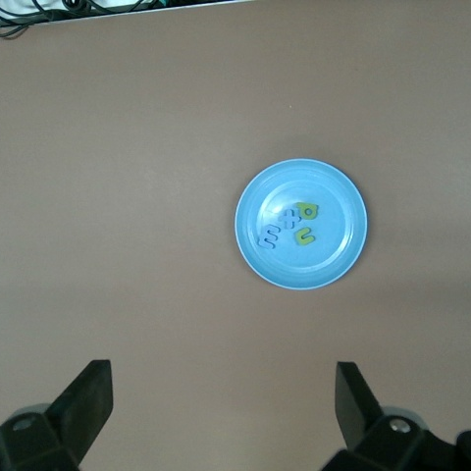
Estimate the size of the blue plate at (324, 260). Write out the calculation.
Real size ≈ 20.0 cm
Edge pixels: (235, 224), (367, 224)
Size in the image = 367 − 235 = 132 px
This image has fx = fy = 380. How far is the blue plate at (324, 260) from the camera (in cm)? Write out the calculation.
Distance from the camera = focal length × real size ÷ size in the image = 380 × 20.0 ÷ 132 = 57.6 cm
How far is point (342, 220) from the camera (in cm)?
58.3
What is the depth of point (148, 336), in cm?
66.4
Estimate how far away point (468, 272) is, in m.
0.566
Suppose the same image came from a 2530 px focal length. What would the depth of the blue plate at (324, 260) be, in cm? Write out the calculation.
Distance from the camera = focal length × real size ÷ size in the image = 2530 × 20.0 ÷ 132 = 383.3 cm
